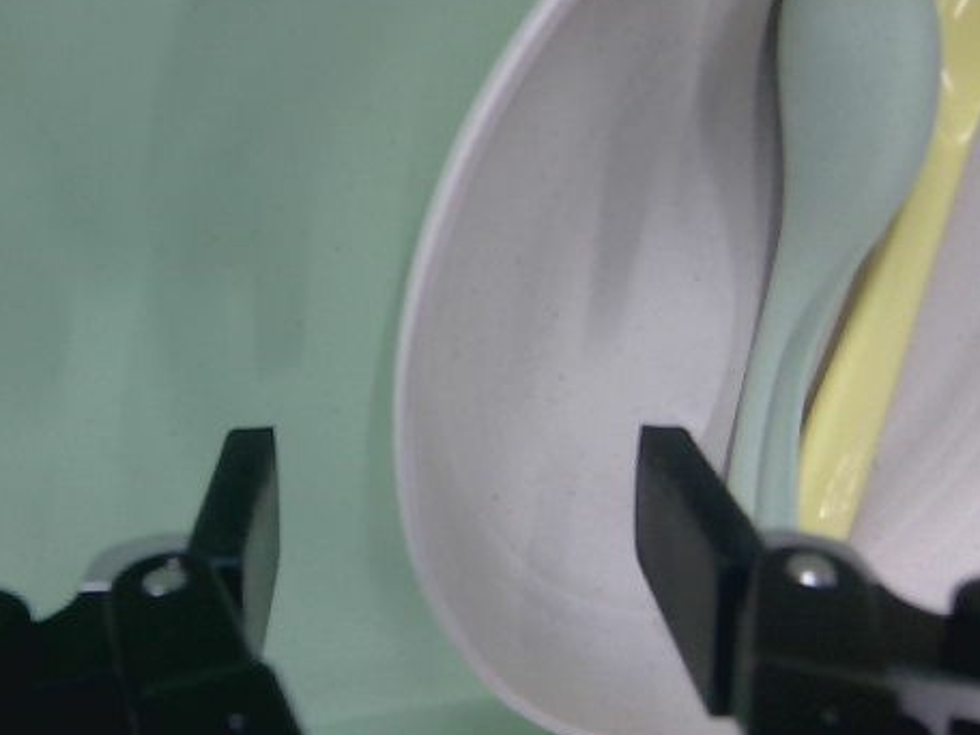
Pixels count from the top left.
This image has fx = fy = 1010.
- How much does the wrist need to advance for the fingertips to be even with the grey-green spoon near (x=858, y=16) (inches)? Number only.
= 1.3
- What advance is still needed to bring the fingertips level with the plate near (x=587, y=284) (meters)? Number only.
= 0.034
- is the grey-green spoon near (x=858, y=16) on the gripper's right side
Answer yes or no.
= Yes.
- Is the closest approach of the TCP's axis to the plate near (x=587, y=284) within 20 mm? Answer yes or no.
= No.
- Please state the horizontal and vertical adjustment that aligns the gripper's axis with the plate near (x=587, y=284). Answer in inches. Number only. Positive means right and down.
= [1.0, -1.0]
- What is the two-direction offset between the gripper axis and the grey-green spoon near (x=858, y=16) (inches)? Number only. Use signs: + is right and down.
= [2.8, -2.9]
